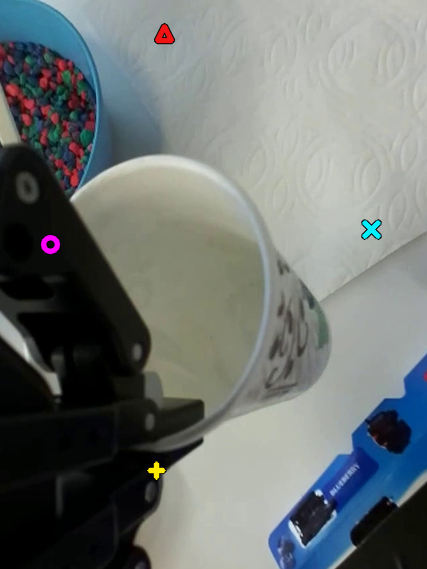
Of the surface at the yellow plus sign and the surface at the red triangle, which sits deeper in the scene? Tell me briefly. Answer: The surface at the red triangle, I'd say.
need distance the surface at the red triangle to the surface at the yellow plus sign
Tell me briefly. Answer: It comes to 34 cm.
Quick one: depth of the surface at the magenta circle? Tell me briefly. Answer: It's roughly 9 cm from the lens.
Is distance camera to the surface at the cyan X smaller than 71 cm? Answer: yes
